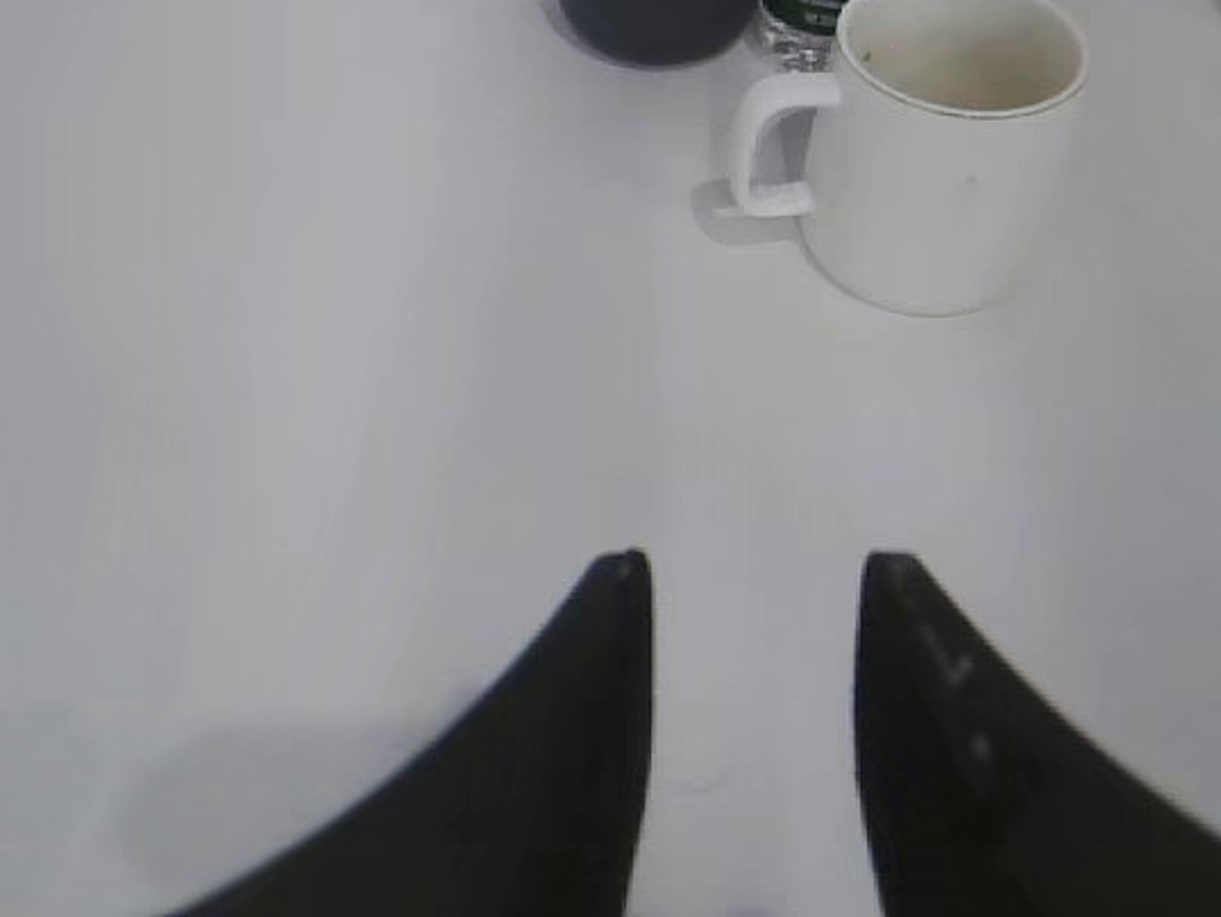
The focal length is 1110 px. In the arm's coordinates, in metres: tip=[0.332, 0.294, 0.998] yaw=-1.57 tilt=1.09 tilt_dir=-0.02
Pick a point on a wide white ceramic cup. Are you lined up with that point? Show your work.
Wide white ceramic cup: at (924, 44)
Going straight down, the gripper lands: below the image
Error right in the image ~ 0.072 m
Error up in the image ~ 0.290 m
Image right, in the arm's axes = (cos(yaw), sin(yaw)) = (cos(-1.57), sin(-1.57)) = (0.001, -1.000)
Image up, in the arm's axes = (-sin(yaw), cos(yaw)) = (1.000, 0.001)
Move = error right * image right + error up * image up = 0.072 * (0.001, -1.000) + 0.290 * (1.000, 0.001) = (0.290, -0.072) m
Target = tip + move = (0.332, 0.294) + (0.290, -0.072) = (0.622, 0.222) m
Length of the move = sqrt(0.290**2 + (-0.072)**2) = 0.299 m
Lined up (within 0.02 m)? 0.299 >= 0.02, so no
